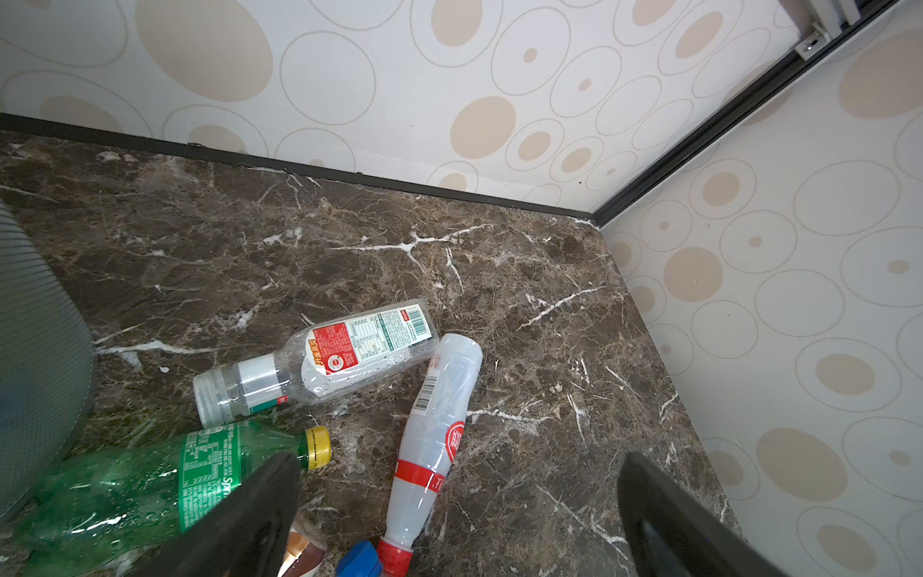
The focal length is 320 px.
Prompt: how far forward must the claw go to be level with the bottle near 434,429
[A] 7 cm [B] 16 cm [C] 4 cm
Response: B

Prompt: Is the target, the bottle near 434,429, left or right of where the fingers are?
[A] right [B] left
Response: B

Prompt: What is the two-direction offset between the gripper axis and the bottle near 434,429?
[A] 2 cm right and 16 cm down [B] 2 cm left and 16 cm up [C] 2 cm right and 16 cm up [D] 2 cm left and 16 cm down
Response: D

